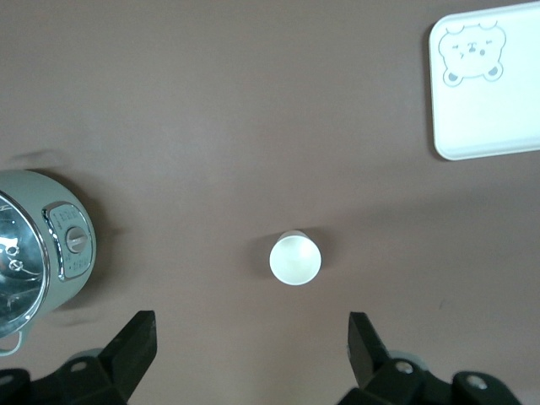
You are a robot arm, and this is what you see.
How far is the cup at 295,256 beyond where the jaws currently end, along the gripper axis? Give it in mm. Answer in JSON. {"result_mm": 322}
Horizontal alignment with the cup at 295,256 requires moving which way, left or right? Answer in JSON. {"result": "right"}
